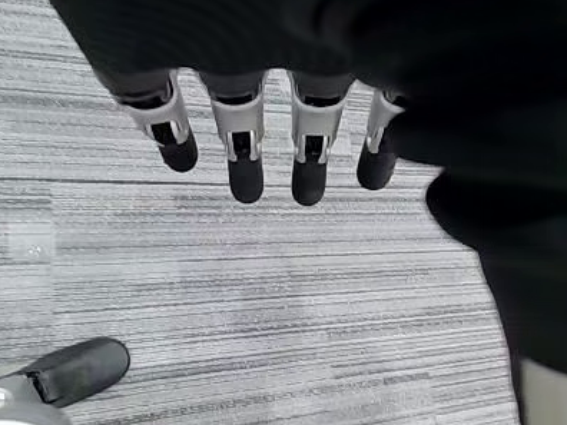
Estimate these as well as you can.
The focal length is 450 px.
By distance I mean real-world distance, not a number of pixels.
The estimated distance from the spot at column 142, row 166 to the spot at column 242, row 106 is 0.47 meters.
The Euclidean distance from the spot at column 348, row 236 to the spot at column 534, row 306 measures 0.61 meters.
The photo places the spot at column 242, row 106 at a depth of 0.15 meters.
Of the spot at column 534, row 306 and the spot at column 267, row 276, the lower depth value goes to the spot at column 534, row 306.
From the spot at column 249, row 215 to the spot at column 267, row 276 it is 0.09 meters.
Measured from the camera, the spot at column 249, row 215 is 0.61 meters away.
Between the spot at column 348, row 236 and the spot at column 103, row 243, the greater distance from the camera belongs to the spot at column 348, row 236.
The z-distance from the camera to the spot at column 142, row 166 is 0.59 meters.
